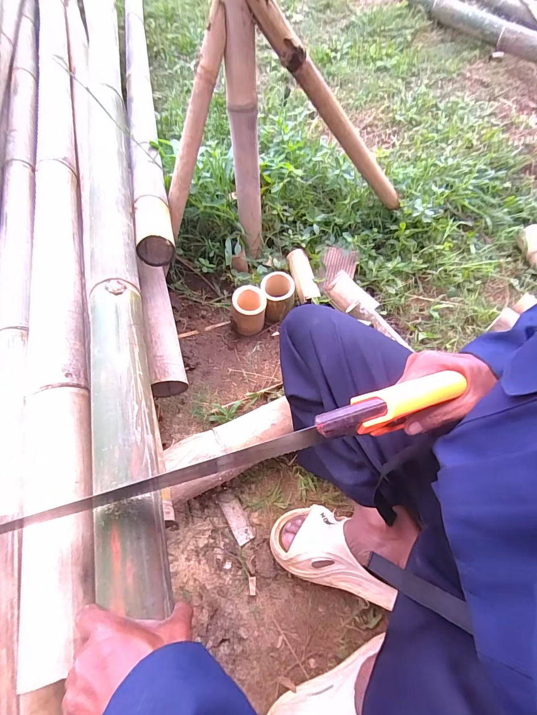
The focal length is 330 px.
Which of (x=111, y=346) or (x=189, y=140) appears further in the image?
(x=189, y=140)

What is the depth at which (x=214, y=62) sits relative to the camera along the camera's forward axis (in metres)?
0.55

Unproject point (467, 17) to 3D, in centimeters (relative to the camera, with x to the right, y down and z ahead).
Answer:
(77.2, -131.9, 129.4)

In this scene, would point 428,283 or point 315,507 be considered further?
point 428,283

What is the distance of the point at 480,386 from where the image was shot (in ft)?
1.03

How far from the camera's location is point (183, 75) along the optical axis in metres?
1.23

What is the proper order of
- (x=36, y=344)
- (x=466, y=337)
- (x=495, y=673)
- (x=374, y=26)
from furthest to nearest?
(x=374, y=26), (x=466, y=337), (x=36, y=344), (x=495, y=673)

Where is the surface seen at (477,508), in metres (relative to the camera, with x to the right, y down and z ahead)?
(0.151, 0.110, 0.242)

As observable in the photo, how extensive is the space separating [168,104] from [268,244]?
2.151 ft

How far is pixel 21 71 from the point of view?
109.0 cm

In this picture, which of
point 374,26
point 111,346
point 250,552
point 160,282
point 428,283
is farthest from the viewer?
point 374,26

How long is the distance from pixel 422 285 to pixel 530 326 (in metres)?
0.61

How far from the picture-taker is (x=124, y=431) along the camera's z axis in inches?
15.37

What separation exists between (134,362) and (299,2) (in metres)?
1.86

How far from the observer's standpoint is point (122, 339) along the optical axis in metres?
0.46

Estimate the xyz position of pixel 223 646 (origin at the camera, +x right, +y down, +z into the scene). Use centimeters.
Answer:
(-6.9, 44.1, 50.9)

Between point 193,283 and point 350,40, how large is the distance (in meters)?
1.25

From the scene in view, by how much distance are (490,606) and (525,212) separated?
109.1 cm

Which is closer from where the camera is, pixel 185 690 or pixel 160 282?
pixel 185 690

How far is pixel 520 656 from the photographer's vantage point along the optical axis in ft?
0.71

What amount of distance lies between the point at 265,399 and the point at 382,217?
583 mm

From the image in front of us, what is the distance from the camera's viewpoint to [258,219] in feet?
2.69

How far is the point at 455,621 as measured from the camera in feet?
1.05
